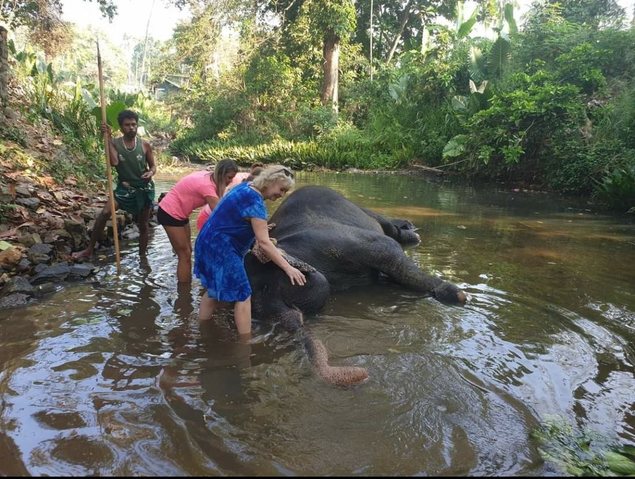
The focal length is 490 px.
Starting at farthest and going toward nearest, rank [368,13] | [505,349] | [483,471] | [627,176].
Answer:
[368,13]
[627,176]
[505,349]
[483,471]

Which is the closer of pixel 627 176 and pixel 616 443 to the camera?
pixel 616 443

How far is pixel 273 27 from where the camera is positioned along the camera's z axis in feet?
86.2

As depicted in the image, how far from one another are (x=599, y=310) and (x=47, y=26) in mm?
24398

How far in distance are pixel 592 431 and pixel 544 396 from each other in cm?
38

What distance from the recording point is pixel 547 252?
6223mm

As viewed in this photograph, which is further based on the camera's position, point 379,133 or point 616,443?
point 379,133

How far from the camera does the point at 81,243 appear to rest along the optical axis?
247 inches

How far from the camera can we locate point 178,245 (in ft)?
17.0

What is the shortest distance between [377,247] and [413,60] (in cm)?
1888

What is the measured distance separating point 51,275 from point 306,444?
3.85 meters

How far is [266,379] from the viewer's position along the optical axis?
3.13 m

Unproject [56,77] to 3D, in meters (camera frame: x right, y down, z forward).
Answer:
(-11.96, -7.41, 22.30)

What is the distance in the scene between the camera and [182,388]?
2992 mm

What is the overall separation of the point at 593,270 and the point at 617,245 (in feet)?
4.92

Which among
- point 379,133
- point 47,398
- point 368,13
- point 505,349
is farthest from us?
point 368,13

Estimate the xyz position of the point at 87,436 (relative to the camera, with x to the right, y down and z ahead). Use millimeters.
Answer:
(-1158, 992, 2449)

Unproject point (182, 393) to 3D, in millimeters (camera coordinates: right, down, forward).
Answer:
(-814, 928, 2928)

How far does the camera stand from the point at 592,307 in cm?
432

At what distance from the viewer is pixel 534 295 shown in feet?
15.3

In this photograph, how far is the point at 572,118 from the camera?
11445 mm

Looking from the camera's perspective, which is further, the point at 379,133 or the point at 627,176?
the point at 379,133

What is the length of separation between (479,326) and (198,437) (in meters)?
2.47
